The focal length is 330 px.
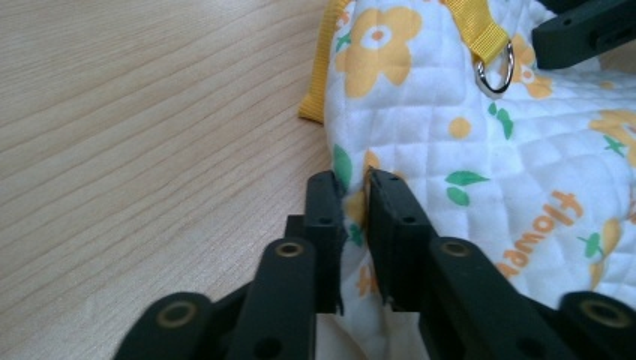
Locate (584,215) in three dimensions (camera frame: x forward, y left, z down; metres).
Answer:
(0.096, -0.079, 0.010)

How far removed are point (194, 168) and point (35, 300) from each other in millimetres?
64

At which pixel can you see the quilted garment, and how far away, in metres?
(480,150), 0.092 metres

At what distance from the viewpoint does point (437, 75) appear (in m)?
0.091

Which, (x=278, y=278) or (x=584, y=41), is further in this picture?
(x=584, y=41)

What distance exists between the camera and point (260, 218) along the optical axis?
12.4 cm

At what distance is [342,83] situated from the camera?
9.3 cm

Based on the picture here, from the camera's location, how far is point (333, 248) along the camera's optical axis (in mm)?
73

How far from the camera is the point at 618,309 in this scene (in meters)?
0.053

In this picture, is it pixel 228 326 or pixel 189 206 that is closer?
pixel 228 326

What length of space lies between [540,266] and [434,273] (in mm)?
34

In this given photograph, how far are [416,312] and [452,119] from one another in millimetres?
53

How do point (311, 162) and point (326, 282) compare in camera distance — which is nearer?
point (326, 282)

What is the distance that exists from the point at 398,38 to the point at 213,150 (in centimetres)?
8.3

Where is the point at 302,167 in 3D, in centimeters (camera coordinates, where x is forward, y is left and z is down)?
(13.7, 0.7, -0.5)

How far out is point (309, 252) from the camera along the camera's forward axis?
0.222ft

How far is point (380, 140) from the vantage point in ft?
0.303

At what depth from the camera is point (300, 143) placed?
0.141 meters
